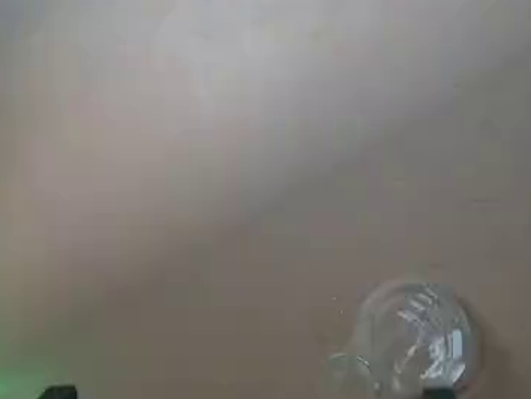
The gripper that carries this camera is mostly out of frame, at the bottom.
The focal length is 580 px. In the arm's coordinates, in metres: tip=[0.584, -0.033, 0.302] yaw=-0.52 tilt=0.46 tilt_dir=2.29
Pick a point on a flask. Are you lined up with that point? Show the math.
Flask: at (413, 339)
Where the gripper would land: (452, 273)
Error right in the picture ≈ -0.029 m
Error up in the picture ≈ -0.051 m
Picture right, in the arm's axes = (cos(yaw), sin(yaw)) = (cos(-0.52), sin(-0.52)) = (0.868, -0.497)
Picture up, in the arm's axes = (-sin(yaw), cos(yaw)) = (0.497, 0.868)
Move = error right × picture right + error up × picture up = -0.029 × (0.868, -0.497) + (-0.051) × (0.497, 0.868) = (-0.051, -0.030) m
Target = tip + move = (0.584, -0.033) + (-0.051, -0.030) = (0.533, -0.063) m
Length of the move = √((-0.051)² + (-0.030)²) = 0.059 m
Lined up (within 0.02 m)? 0.059 ≥ 0.02, so no
